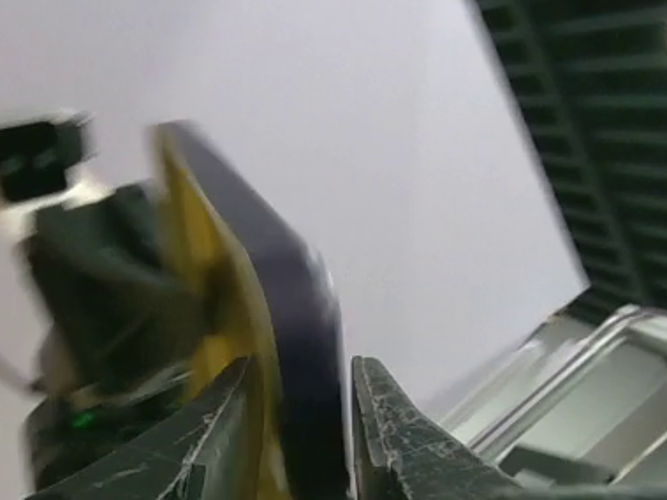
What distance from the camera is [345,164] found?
858mm

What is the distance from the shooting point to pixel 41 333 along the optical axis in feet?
2.488

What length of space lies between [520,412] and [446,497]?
943 mm

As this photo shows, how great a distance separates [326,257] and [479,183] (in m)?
0.239

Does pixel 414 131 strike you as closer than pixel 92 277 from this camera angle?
No

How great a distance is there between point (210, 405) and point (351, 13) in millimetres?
775

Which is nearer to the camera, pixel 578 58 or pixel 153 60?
pixel 153 60

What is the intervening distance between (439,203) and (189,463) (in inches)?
33.77

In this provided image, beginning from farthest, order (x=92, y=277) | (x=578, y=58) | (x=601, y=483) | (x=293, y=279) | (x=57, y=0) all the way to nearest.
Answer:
(x=578, y=58), (x=601, y=483), (x=57, y=0), (x=92, y=277), (x=293, y=279)

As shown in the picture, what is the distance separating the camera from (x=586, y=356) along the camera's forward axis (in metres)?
0.980

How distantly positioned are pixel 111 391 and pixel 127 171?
49.5 centimetres

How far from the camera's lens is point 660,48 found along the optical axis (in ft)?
7.167

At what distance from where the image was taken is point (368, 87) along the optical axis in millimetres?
849

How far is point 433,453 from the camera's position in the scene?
0.088 meters

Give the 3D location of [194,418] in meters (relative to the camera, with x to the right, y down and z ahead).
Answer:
(-0.021, 0.026, 0.103)

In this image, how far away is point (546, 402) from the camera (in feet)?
3.165

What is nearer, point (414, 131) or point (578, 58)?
point (414, 131)

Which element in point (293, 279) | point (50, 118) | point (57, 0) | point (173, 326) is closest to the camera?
point (293, 279)

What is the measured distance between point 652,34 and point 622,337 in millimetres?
1560

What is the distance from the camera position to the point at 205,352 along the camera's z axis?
10.58 inches

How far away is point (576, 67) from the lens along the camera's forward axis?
256.0 centimetres

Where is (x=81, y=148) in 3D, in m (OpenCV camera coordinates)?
(-0.128, -0.051, 0.353)

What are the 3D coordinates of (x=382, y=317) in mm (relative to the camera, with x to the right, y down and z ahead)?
(66, 92, 925)
